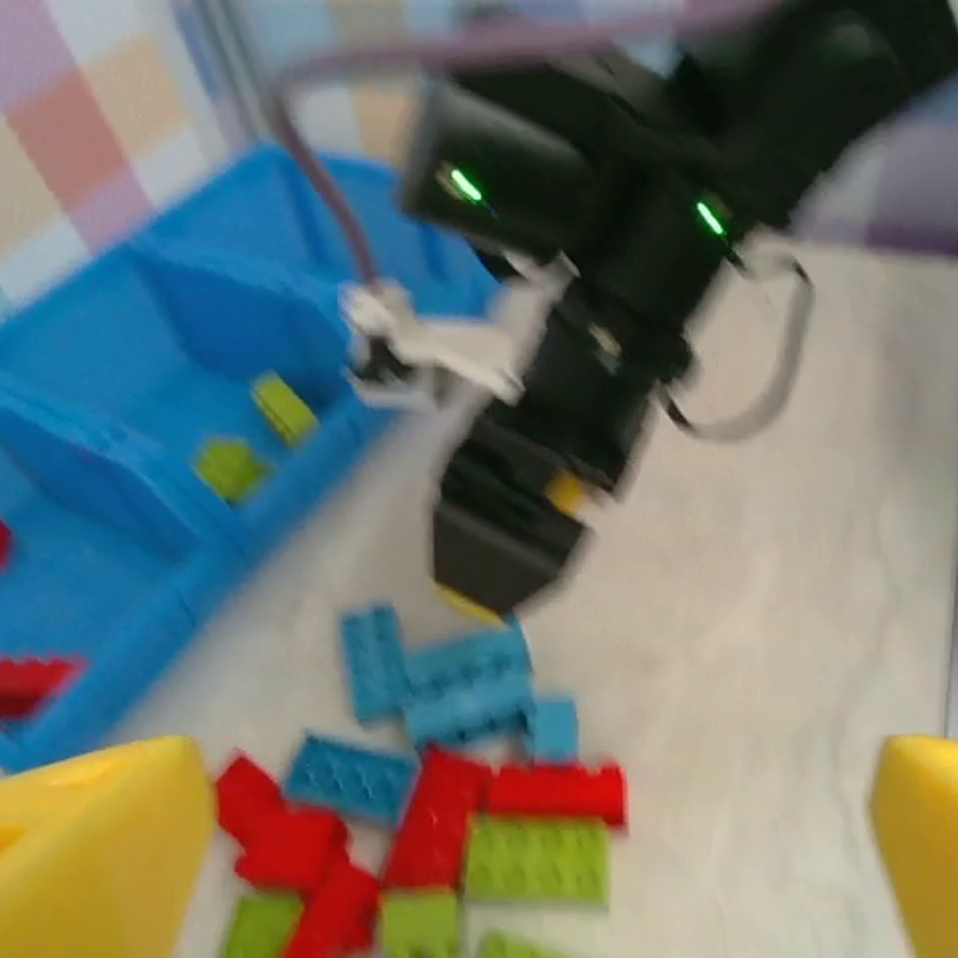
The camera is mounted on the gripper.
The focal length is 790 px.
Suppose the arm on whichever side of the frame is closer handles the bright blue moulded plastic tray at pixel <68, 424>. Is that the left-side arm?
yes
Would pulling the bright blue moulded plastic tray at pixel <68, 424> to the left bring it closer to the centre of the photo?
no
